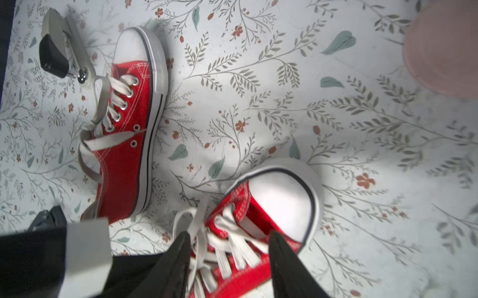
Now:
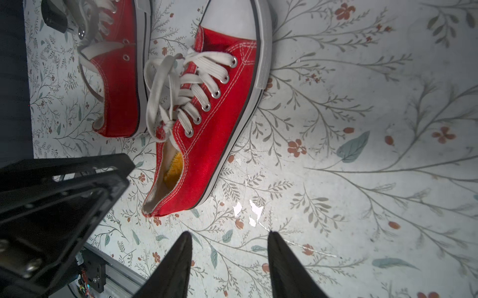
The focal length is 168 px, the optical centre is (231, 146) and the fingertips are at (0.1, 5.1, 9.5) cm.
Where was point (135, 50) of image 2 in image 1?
[144, 134]
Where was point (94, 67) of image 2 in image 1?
[96, 159]
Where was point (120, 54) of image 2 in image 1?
[127, 142]
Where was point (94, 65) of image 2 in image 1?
[97, 158]
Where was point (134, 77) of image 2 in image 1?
[138, 161]
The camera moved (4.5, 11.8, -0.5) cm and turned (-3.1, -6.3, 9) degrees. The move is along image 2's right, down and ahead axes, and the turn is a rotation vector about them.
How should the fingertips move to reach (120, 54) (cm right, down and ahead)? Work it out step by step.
In image 1: (127, 142)
Lens distortion: small
Without the rotation = (127, 142) rotated by (3.1, 6.3, -9) degrees = (151, 147)
Shift in y = 147 - 54 = 93 px
Pixels from centre = 147 - 146 = 1 px
Depth = (focal length * move down - pixels from centre * move ahead) / shift = (168 * 11.8 - 1 * (-0.5)) / 93 = (1982.4 - (-0.5)) / 93 = 1982.9 / 93 = 21.3 cm
Right of the camera: about -14.2 cm
Down from the camera: about -10.9 cm
From the fingertips = (right, down, depth) - fingertips = (-14.2, -10.9, 21.3) - (0.1, 5.1, 9.5) = (-14.3, -16.0, 11.8) cm
Between the fingers? no
